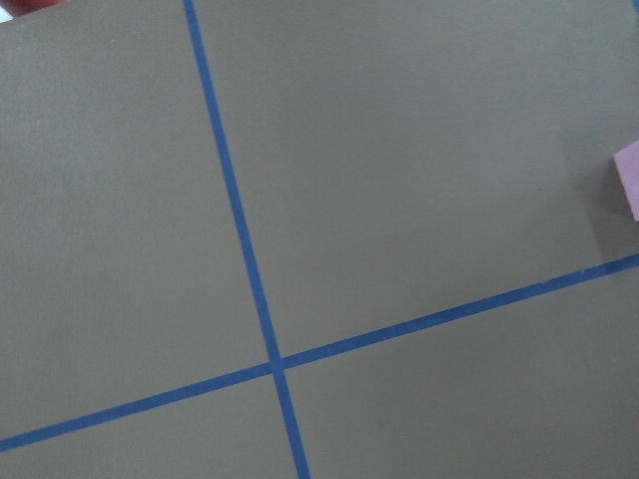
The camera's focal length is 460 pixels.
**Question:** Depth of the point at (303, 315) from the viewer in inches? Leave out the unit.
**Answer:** 15.9

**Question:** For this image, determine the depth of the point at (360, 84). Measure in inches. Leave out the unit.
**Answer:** 17.1

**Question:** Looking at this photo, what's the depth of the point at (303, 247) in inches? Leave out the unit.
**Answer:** 16.3

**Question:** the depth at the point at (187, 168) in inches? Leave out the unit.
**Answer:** 17.1

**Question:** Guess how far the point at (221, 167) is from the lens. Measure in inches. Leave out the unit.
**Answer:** 17.0

